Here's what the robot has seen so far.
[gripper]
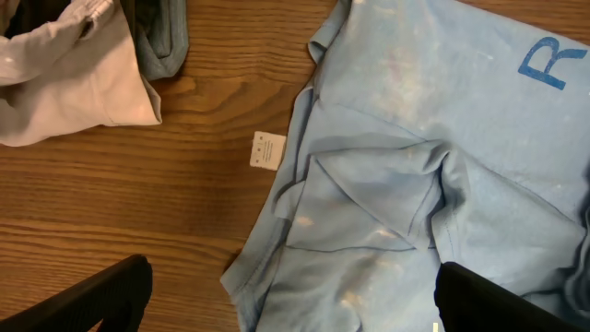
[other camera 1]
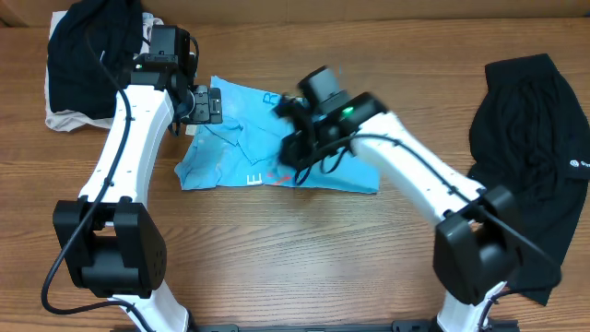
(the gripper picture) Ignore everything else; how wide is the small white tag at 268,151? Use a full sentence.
The small white tag at 268,151 is roughly 23 mm across.
